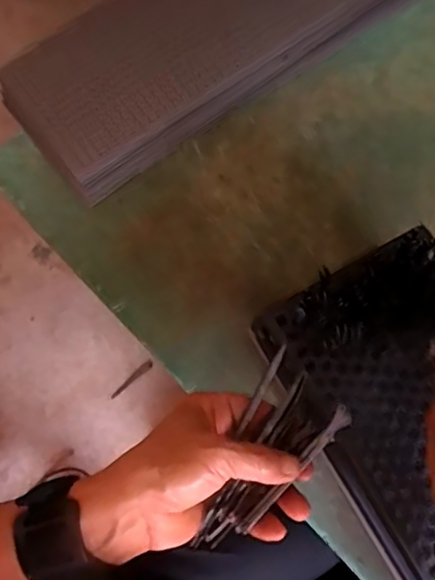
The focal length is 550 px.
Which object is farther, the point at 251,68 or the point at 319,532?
the point at 251,68

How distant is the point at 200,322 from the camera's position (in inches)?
18.40

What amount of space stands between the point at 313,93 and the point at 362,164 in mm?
88

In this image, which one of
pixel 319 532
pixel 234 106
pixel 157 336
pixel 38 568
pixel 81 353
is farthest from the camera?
pixel 81 353

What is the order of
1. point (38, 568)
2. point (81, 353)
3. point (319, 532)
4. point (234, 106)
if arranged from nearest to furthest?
point (38, 568) < point (319, 532) < point (234, 106) < point (81, 353)

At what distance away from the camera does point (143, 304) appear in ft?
1.536

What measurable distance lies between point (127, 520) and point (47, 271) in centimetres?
87.9

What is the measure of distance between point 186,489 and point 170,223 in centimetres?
25.8

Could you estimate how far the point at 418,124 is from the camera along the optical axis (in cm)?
51.9

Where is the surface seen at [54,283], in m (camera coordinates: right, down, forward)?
(-0.325, -0.014, 1.106)

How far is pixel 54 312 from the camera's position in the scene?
3.457ft

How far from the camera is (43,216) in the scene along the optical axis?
19.41 inches

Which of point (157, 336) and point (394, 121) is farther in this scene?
point (394, 121)

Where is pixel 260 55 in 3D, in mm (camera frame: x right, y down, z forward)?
(39, -215, 504)

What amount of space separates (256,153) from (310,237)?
9.5 cm

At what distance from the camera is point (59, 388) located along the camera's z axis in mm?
1082

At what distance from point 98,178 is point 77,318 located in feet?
2.005

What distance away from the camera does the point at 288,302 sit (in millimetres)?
388

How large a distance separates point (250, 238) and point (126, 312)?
0.126 metres

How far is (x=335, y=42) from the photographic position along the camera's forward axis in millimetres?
540

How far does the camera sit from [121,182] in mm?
495

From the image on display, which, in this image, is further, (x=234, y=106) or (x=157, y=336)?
(x=234, y=106)

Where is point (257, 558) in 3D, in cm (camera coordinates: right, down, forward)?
(3.3, 21.8, 45.0)
